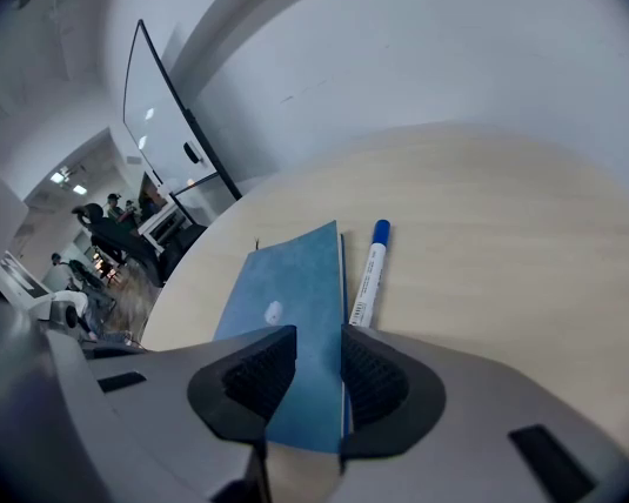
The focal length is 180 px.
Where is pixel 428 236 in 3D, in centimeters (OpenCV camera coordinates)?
(12.4, -1.4, 17.4)

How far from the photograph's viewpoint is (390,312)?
0.456 feet

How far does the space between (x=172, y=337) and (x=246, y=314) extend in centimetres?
14.9

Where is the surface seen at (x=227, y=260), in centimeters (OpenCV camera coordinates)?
(-15.7, 1.8, 30.4)

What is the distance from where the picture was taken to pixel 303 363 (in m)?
0.14

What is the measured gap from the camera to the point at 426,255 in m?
0.16

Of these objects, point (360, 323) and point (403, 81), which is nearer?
point (360, 323)

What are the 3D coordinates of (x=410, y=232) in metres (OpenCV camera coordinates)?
(0.111, -0.021, 0.188)

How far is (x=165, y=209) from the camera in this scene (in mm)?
1973

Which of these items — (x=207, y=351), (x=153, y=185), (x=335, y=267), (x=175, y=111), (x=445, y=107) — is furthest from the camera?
(x=153, y=185)

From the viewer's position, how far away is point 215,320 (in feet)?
0.68

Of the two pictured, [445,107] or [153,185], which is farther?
[153,185]

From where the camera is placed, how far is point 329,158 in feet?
1.73

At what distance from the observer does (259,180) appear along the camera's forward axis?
1.21 metres

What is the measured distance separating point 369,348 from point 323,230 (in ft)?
0.56

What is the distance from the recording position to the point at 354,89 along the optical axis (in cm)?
51.2

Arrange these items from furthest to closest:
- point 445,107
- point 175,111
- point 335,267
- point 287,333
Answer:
1. point 175,111
2. point 445,107
3. point 335,267
4. point 287,333

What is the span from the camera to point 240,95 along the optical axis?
728 millimetres

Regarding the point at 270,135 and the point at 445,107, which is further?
the point at 270,135

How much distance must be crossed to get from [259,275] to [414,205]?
228 mm

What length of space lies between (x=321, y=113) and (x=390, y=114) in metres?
0.30

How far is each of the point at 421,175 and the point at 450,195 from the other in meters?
0.08

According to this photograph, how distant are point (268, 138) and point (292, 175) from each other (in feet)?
1.86
